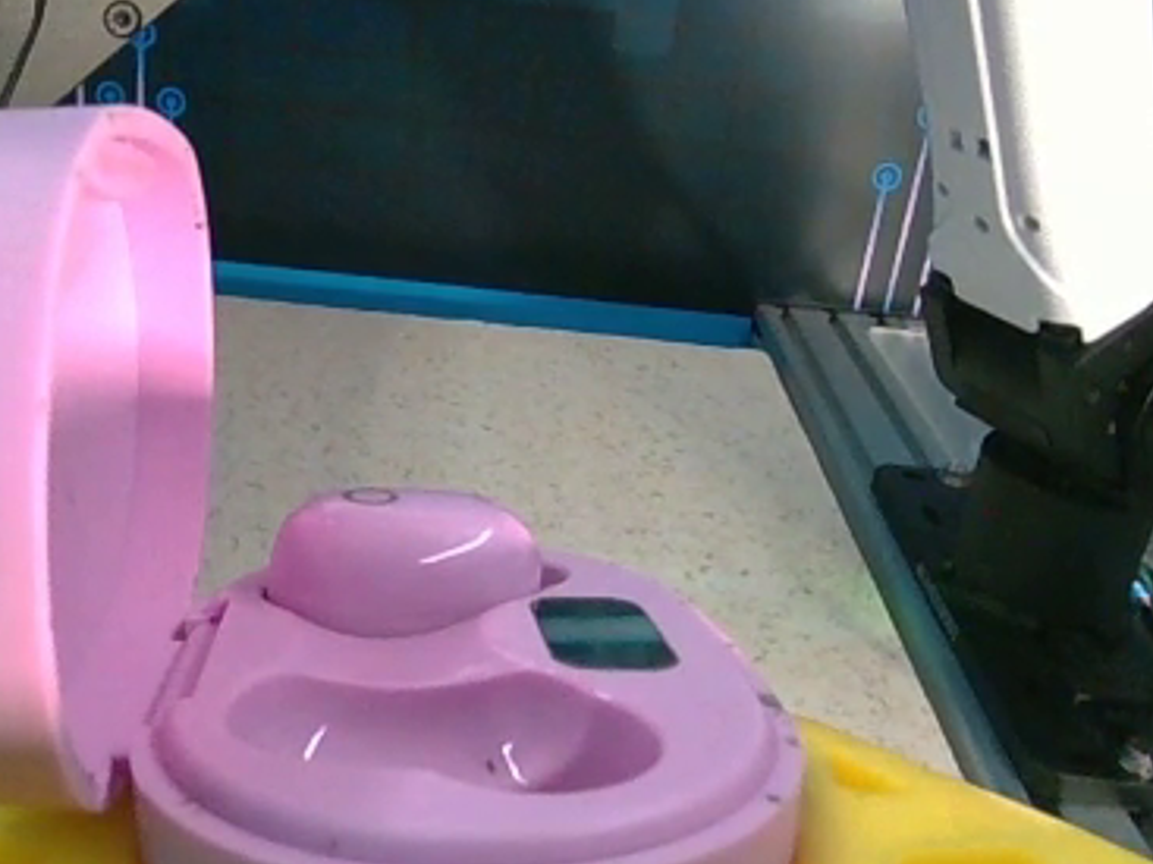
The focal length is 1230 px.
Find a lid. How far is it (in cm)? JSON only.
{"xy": [26, 441], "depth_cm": 5.2}
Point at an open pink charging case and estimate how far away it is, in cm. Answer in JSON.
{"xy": [482, 818], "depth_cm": 5.7}
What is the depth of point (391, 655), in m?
0.074
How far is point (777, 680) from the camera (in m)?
0.419
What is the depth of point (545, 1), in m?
0.695
